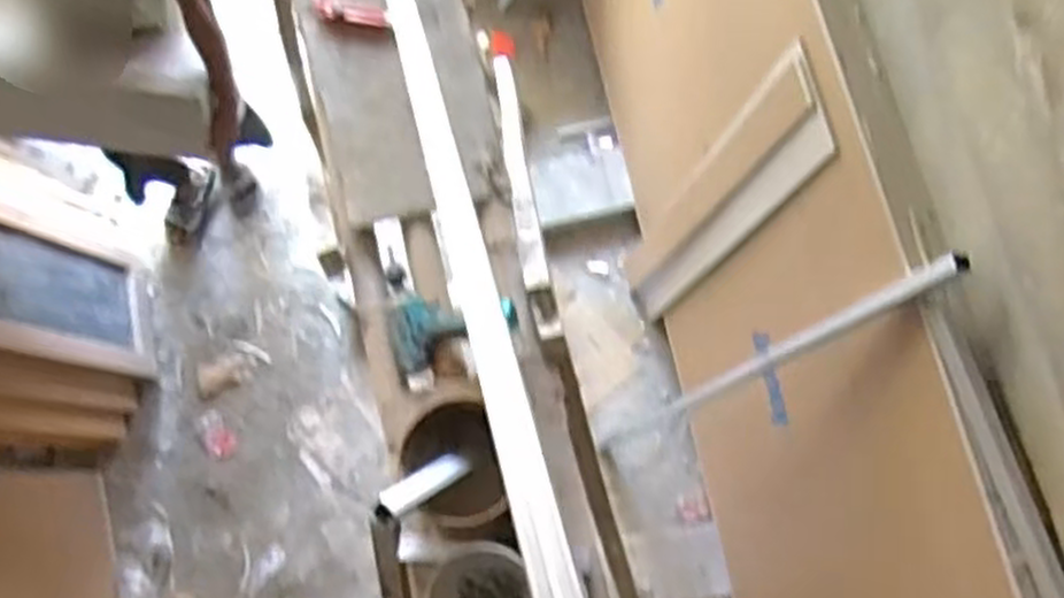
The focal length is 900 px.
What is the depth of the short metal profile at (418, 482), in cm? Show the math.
Edge pixels: (375, 514), (469, 457)
True size ~ 14.9 cm
Apparent size = sqrt((469 - 375)**2 + (514 - 457)**2) = 110 px
Distance = focal length * true size / apparent size = 900 * 14.9 / 110 = 121.9 cm
